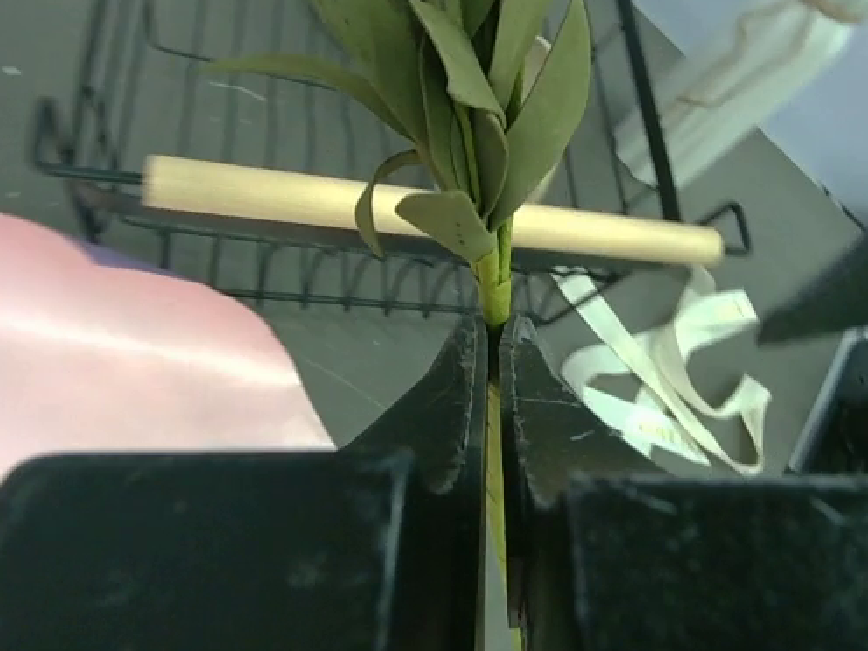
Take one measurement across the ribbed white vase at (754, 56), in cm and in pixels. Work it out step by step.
Real span: about 7.2 cm
Edges: (726, 28), (792, 96)
Span in the image = sqrt((792 - 726)^2 + (96 - 28)^2) = 95 px
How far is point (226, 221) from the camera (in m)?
0.258
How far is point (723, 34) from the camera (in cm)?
51.3
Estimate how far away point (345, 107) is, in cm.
50.8
